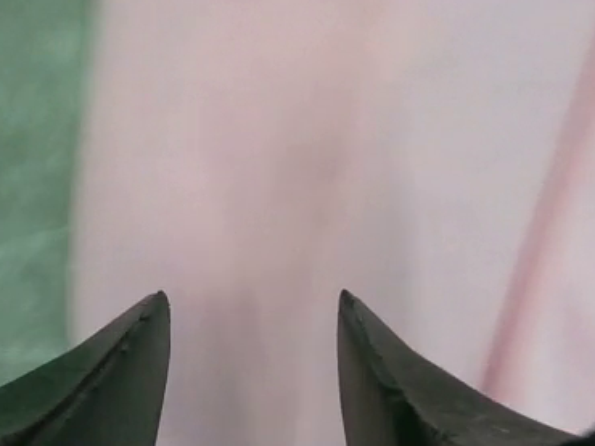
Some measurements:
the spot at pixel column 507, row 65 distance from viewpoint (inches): 9
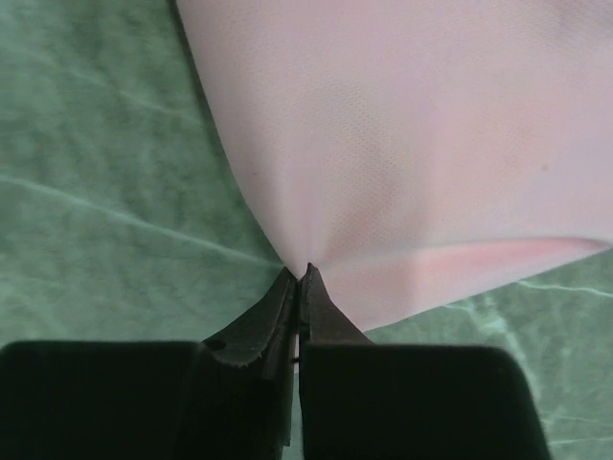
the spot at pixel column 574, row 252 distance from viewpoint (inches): 7
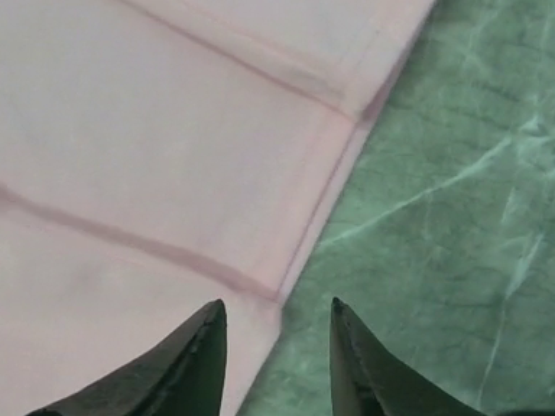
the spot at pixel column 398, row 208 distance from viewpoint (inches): 10
